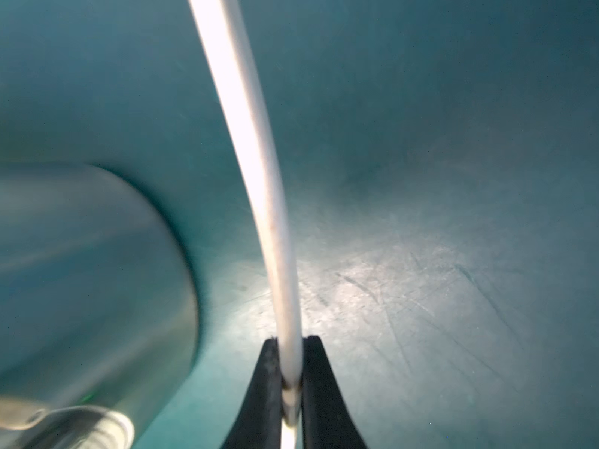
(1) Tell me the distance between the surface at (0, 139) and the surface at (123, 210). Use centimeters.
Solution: 22.3
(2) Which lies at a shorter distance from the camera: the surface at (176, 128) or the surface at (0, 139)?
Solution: surface at (176, 128)
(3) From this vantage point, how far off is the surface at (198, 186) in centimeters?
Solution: 20.3
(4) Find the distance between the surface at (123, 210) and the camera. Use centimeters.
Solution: 18.4
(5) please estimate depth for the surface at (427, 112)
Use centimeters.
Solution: 15.5
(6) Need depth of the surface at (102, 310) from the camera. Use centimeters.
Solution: 14.5
